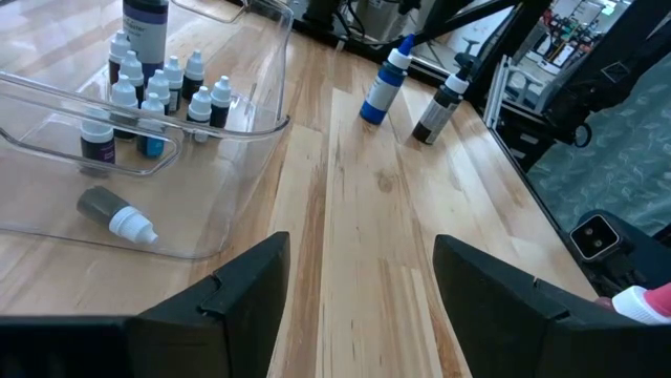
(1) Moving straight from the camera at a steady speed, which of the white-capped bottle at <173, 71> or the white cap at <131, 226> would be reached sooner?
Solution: The white cap.
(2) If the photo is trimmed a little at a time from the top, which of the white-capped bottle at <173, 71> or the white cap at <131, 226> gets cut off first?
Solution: The white-capped bottle.
